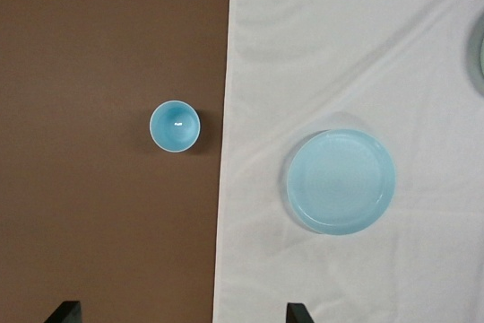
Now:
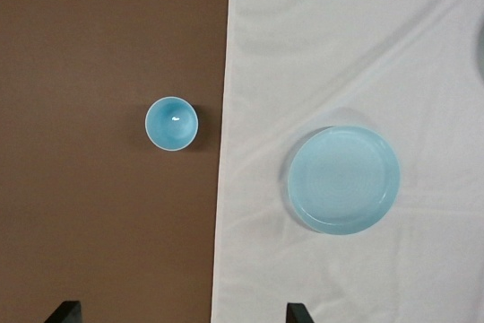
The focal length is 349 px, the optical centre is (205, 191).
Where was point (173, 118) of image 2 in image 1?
[176, 124]
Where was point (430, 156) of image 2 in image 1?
[425, 158]
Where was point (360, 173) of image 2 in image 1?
[357, 175]
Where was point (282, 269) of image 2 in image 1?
[282, 270]
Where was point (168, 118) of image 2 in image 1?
[171, 123]
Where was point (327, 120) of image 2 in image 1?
[324, 124]
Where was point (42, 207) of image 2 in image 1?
[48, 209]
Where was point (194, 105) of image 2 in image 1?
[197, 109]
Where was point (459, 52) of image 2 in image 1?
[449, 59]
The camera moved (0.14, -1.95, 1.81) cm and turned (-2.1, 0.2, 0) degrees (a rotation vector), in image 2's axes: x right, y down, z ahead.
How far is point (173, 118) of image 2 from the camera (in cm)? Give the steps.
Match in image 1: (176, 124)
Lens distortion: small
Without the rotation = (176, 124) rotated by (2.1, -0.2, 0) degrees = (175, 111)
Disparity in y = 111 - 118 = -7 px, too small to triangulate
Depth by eye ≈ 57.2 cm
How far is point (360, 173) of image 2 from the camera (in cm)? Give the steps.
Match in image 1: (357, 175)
Lens distortion: small
Without the rotation = (357, 175) rotated by (2.1, -0.2, 0) degrees = (356, 162)
Disparity in y = 162 - 173 = -11 px
Pixels from centre = 162 - 191 = -29 px
Depth = (focal length * move down - pixels from centre * move ahead) / disparity = (349 * (-1.95) - (-29) * 1.81) / (-11) = (-680.55 - (-52.49)) / (-11) = -628.06 / (-11) = 57.1 cm
